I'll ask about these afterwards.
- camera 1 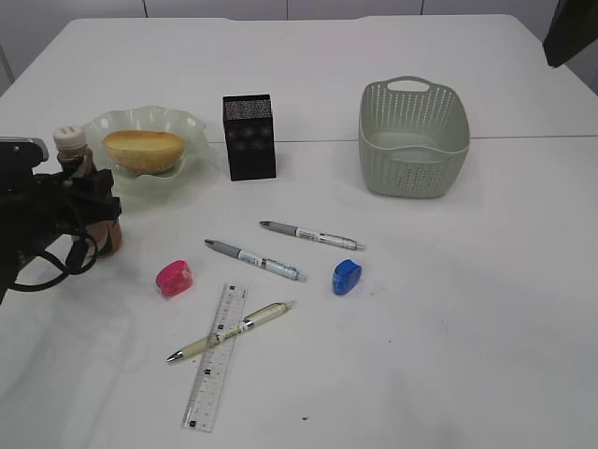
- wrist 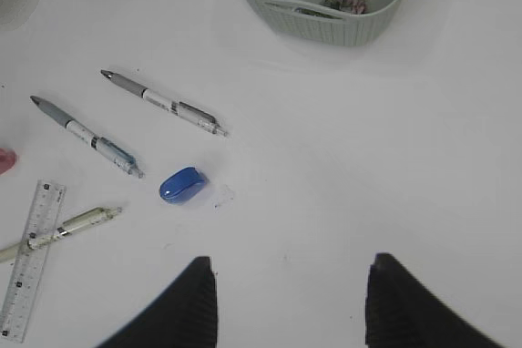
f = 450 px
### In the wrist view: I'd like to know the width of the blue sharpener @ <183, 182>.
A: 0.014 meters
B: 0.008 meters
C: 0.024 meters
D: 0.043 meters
D

